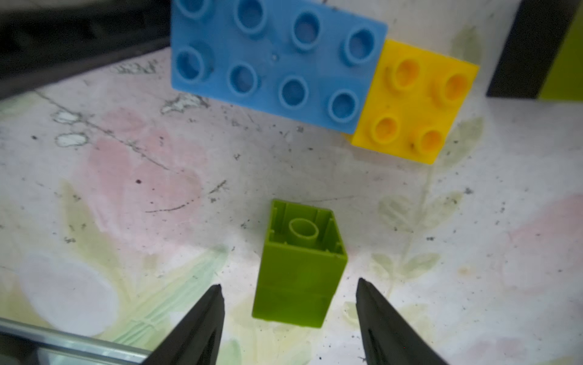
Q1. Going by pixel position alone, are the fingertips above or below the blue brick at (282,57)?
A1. Below.

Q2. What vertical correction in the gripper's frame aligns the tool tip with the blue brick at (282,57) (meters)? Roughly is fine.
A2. Up by 0.09 m.

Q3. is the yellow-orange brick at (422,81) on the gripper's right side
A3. Yes.

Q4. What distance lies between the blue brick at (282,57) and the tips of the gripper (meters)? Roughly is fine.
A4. 0.09 m.

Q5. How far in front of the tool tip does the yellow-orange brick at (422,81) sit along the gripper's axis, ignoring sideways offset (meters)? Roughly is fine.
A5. 0.01 m.

